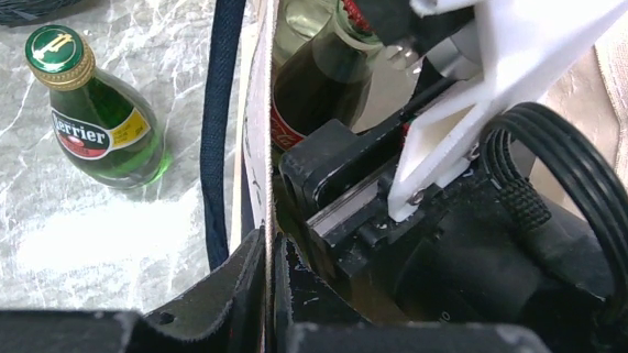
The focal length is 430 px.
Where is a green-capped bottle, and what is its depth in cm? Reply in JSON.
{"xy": [108, 132], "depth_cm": 25.6}
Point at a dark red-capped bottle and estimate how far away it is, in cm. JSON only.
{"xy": [323, 85], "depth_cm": 21.3}
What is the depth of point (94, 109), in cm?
23.9
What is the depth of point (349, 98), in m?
0.222
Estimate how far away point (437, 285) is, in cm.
13.0
